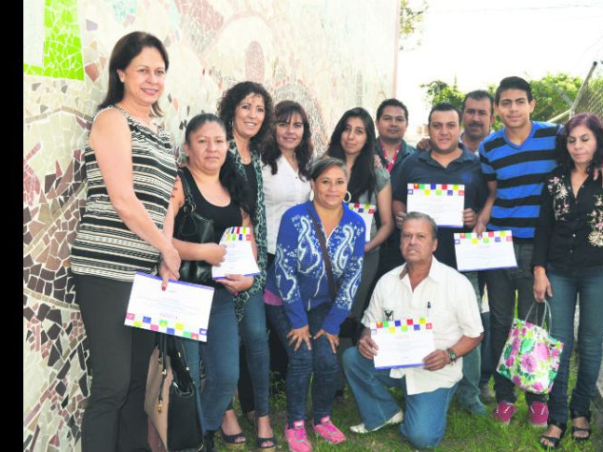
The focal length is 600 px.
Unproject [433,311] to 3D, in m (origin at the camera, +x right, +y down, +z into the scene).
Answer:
(0.90, 0.58, 4.04)

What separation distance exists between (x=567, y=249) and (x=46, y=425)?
313cm

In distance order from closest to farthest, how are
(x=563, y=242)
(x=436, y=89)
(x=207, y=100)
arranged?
(x=563, y=242) < (x=207, y=100) < (x=436, y=89)

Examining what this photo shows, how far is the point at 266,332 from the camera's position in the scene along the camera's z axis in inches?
154

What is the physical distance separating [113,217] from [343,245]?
5.35ft

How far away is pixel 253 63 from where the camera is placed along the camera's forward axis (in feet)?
18.4

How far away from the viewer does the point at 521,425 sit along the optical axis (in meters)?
4.21

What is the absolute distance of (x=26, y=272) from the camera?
274cm

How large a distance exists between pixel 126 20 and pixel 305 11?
4.35 m

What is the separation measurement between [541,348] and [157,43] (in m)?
2.90

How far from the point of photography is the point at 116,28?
3.33 m

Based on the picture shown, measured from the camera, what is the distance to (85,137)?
3.16 metres

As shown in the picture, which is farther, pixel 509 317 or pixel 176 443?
pixel 509 317

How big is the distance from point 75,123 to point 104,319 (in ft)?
3.25

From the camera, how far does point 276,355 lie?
469 centimetres

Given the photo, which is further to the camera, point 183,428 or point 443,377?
point 443,377

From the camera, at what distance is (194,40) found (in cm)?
434

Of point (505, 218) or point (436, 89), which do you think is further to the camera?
point (436, 89)

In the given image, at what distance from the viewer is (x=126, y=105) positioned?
2992 millimetres

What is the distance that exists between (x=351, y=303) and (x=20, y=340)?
2.06 meters

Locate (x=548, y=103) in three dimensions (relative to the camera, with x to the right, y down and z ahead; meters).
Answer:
(18.01, -8.91, 43.03)

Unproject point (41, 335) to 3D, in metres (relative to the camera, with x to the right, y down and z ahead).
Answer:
(-1.24, 0.52, 2.90)

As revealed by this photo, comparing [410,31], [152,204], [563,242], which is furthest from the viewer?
[410,31]
